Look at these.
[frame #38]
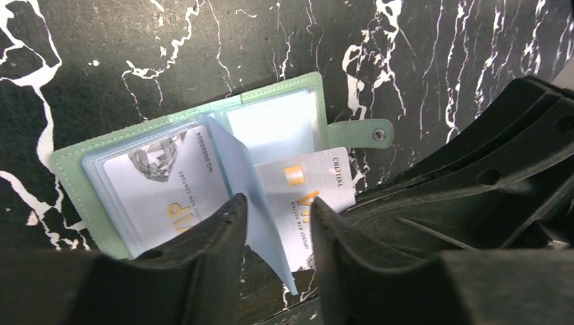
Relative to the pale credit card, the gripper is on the right.
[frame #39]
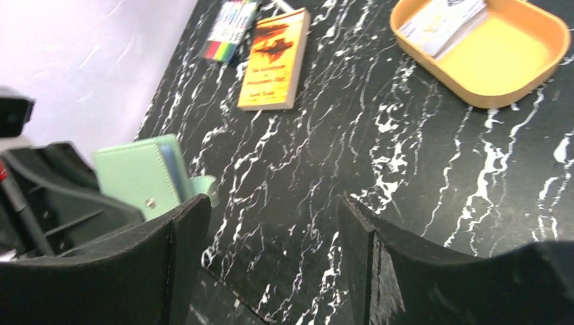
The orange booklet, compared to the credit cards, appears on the left side in the image.
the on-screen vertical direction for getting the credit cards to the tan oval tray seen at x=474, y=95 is down
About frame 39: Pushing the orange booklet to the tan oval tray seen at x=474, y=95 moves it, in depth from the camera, closer
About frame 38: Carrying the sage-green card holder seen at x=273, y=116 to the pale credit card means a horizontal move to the left in the frame.
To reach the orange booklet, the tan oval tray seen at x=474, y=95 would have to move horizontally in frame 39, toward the left.
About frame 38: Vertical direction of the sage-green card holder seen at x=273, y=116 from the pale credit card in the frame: up
